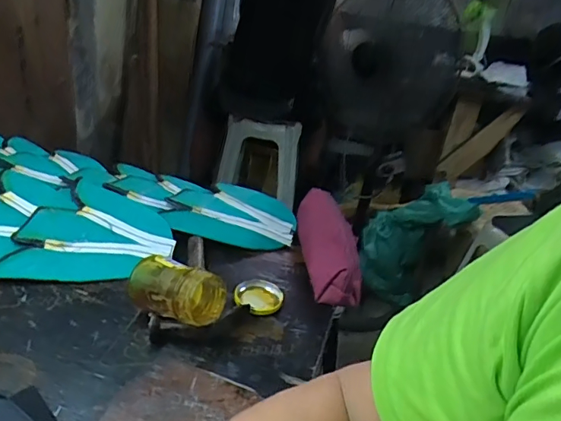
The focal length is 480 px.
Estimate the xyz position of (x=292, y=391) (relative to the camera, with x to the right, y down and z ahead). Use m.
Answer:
(0.009, 0.131, 0.347)

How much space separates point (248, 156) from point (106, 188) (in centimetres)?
157.8

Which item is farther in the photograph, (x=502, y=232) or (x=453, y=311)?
(x=502, y=232)

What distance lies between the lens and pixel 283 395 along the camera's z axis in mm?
344

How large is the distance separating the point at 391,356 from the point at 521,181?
5.294ft

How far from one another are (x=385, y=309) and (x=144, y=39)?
2038 millimetres

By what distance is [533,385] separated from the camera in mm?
200

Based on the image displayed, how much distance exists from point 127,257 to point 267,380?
257mm

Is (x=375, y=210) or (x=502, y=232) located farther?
(x=375, y=210)

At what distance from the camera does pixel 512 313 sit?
21.2cm

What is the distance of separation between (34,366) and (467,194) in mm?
1465

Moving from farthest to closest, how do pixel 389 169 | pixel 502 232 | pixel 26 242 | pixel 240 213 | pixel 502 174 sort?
pixel 502 174, pixel 389 169, pixel 502 232, pixel 240 213, pixel 26 242

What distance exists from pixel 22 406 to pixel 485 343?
0.378 m

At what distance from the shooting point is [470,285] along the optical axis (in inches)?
10.37

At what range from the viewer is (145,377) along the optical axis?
0.449m

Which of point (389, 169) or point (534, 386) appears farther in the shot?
point (389, 169)

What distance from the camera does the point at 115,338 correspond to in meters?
0.513

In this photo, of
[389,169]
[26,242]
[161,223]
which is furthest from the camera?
[389,169]

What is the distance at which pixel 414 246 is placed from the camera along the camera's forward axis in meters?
1.609

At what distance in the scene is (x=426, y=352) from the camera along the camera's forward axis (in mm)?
269

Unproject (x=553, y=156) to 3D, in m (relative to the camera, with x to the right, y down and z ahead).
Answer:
(0.962, -0.191, 1.683)

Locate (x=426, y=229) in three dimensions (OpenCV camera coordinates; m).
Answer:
(0.487, 0.065, 1.592)

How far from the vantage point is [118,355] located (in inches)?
19.36
